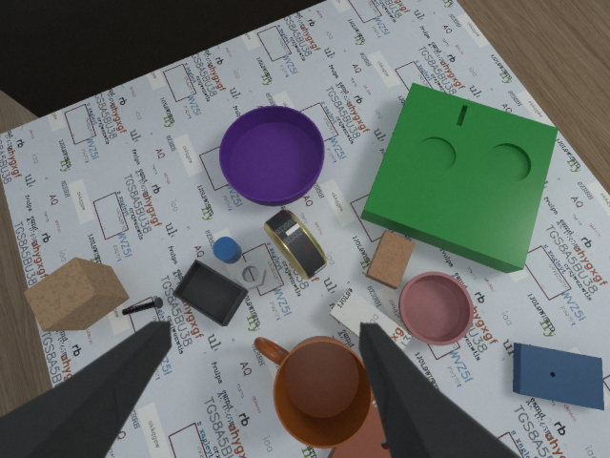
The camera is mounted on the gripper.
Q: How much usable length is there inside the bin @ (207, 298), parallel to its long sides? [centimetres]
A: 7.0 centimetres
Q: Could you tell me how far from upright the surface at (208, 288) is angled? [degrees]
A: 90 degrees
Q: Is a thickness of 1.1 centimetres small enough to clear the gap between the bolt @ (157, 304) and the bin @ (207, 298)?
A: yes
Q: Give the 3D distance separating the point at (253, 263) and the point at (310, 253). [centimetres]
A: 9.4 centimetres
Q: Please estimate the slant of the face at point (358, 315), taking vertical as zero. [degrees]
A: 90 degrees
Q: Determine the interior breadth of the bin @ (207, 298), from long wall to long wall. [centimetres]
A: 4.5 centimetres
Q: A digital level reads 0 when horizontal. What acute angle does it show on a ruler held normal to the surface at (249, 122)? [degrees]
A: 9 degrees
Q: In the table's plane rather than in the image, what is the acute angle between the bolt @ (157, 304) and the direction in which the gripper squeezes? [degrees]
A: 16 degrees
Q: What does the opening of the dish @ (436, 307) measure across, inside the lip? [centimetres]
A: 7.5 centimetres
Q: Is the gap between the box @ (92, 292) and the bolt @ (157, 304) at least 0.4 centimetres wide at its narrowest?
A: yes
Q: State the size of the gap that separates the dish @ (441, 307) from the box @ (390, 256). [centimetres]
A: 0.5 centimetres
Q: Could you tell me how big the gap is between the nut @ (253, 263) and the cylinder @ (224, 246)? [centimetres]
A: 1.0 centimetres
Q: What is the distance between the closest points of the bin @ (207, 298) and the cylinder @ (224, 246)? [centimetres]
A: 1.5 centimetres
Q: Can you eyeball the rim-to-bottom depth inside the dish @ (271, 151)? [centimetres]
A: 3.0 centimetres
